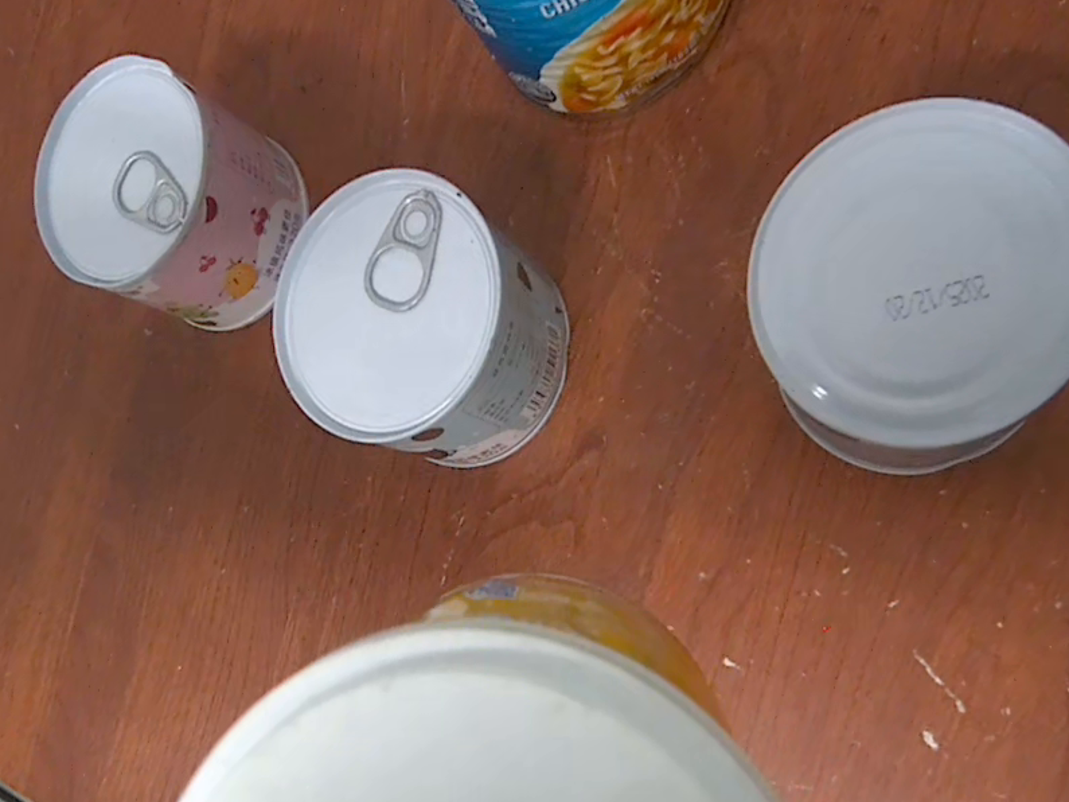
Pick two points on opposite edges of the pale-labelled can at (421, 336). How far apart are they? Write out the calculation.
Physical size ~ 7.1 cm
Edges: (393, 446), (459, 190)
Size in the image = sqrt((459 - 393)**2 + (446 - 190)**2) = 264 px
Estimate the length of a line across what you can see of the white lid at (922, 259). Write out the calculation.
Physical size ~ 7.5 cm
Edges: (842, 128), (1021, 419)
Size in the image = sqrt((1021 - 842)**2 + (419 - 128)**2) = 342 px
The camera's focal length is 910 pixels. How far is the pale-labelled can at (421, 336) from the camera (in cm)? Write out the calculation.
Depth = focal length * physical size / size in the image = 910 * 7.1 / 264 = 24.5 cm
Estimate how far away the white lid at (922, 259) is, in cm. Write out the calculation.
Depth = focal length * physical size / size in the image = 910 * 7.5 / 342 = 20.0 cm
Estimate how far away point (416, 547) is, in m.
0.322
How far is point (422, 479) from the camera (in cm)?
32.4
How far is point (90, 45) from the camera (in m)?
0.405
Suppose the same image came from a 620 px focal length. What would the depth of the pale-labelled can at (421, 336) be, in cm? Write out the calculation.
Depth = focal length * physical size / size in the image = 620 * 7.1 / 264 = 16.7 cm
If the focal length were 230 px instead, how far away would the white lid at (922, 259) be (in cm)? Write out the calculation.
Depth = focal length * physical size / size in the image = 230 * 7.5 / 342 = 5.0 cm
